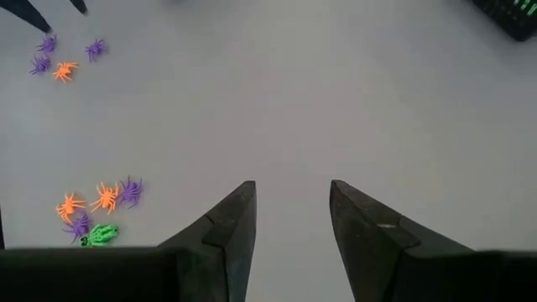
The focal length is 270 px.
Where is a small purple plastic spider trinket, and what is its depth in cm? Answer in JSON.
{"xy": [80, 226], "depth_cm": 24.7}
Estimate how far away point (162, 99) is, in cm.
28.7
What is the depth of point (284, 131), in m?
0.246
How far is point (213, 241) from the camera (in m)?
0.061
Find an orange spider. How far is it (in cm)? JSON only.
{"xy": [64, 209], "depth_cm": 26.1}
